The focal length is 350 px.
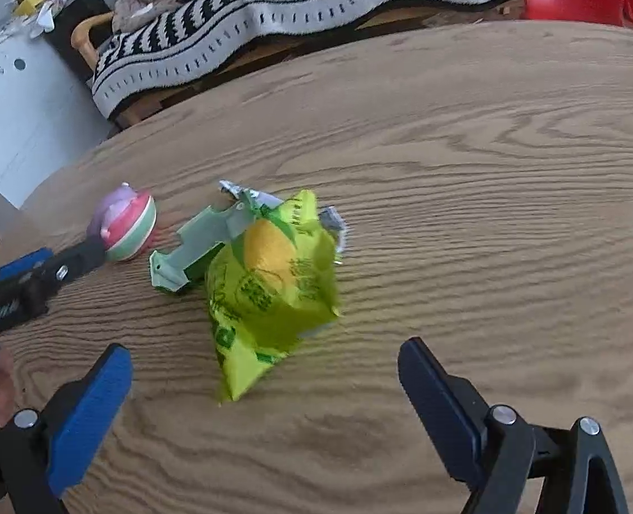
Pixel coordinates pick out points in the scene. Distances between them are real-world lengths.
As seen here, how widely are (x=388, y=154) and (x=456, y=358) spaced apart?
0.460 feet

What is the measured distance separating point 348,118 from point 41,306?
0.807ft

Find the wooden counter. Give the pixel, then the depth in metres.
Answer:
(462, 177), 0.194 metres

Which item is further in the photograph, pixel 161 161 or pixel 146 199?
pixel 161 161

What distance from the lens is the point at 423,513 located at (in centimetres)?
10.8

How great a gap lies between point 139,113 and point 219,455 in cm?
118.6

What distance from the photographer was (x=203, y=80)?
2.912 ft

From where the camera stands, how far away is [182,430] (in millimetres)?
158

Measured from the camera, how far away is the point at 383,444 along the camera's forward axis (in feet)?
0.43

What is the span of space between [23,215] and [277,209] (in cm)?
55.4

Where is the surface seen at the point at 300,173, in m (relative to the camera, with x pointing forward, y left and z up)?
(0.239, 0.011, 0.059)

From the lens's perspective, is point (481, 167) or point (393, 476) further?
point (481, 167)

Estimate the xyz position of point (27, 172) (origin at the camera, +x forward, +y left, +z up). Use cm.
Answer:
(98.4, 113.3, 34.1)

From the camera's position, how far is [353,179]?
8.65 inches

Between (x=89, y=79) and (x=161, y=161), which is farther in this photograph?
(x=89, y=79)

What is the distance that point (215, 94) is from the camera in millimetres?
373

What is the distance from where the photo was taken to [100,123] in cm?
140.9

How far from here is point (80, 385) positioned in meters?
0.08
